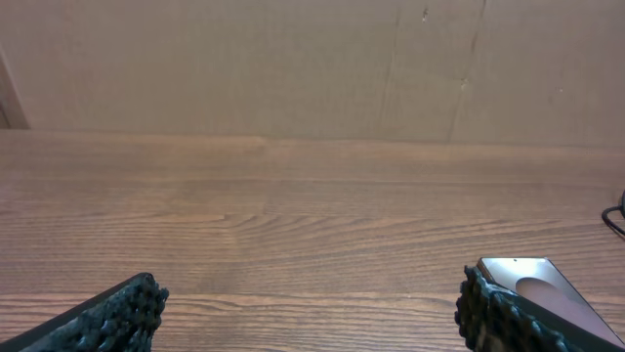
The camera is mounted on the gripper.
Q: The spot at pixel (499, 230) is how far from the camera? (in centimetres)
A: 39.8 centimetres
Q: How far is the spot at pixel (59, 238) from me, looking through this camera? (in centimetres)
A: 34.8 centimetres
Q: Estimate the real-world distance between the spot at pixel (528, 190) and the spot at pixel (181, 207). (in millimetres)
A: 513 millimetres
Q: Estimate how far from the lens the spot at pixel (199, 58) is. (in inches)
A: 21.6 inches
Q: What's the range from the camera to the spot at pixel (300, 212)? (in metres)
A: 0.410 metres
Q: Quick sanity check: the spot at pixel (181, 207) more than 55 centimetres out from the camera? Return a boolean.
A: false
